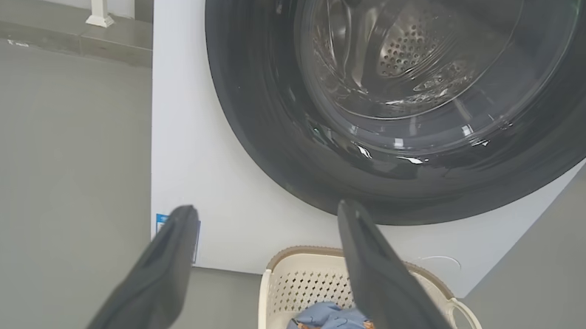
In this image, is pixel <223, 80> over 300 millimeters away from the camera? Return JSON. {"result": true}
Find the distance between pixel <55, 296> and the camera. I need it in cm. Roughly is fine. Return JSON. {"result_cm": 51}
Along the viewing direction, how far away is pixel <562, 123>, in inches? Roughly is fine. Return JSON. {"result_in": 16}
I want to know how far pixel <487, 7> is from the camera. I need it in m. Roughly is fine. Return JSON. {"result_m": 0.41}
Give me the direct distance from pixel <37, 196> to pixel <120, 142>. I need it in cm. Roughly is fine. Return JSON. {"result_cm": 21}
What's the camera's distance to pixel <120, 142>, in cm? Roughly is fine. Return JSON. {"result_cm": 80}
